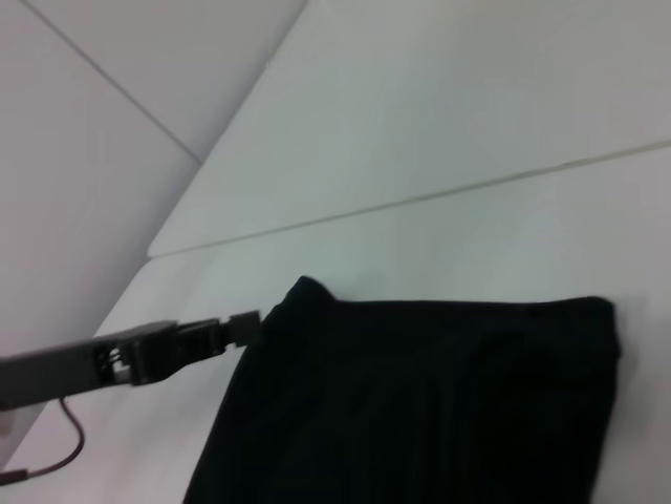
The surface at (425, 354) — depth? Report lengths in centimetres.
34.8 cm from the camera.

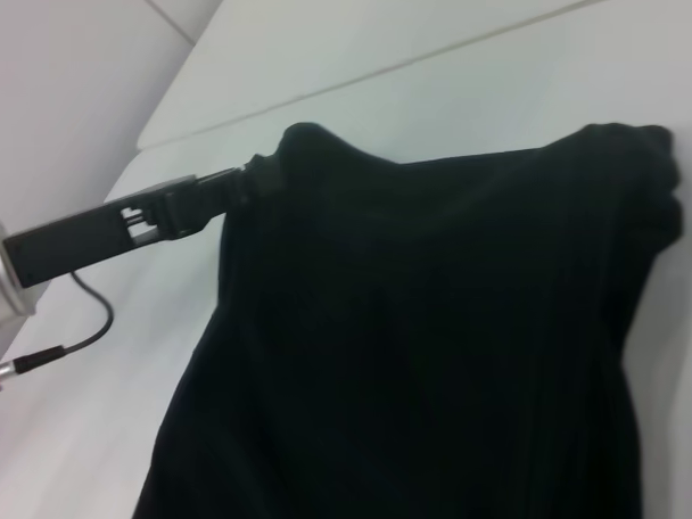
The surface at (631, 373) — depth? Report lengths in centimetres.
24.0 cm from the camera.

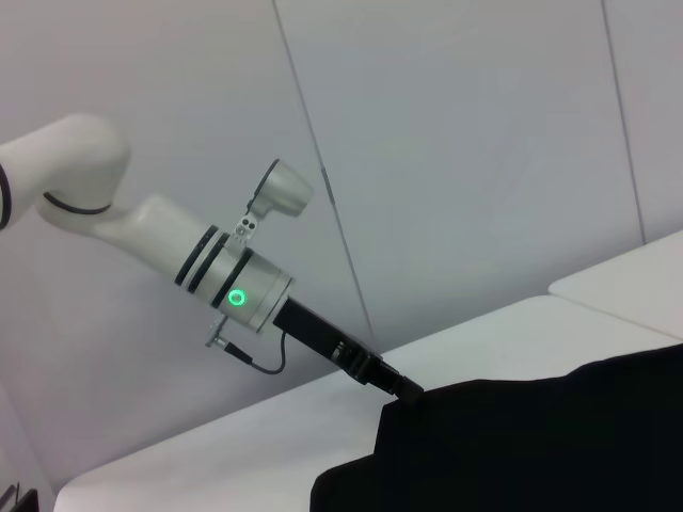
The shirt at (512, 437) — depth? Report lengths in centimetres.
50.9 cm from the camera.

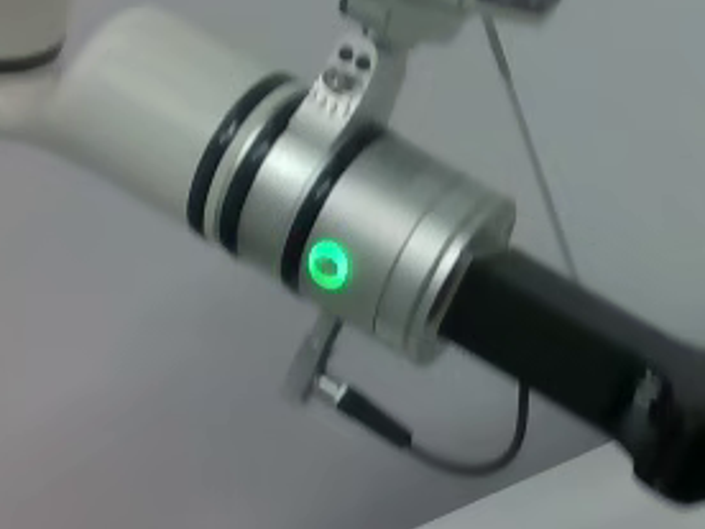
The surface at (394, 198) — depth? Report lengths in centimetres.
48.1 cm from the camera.

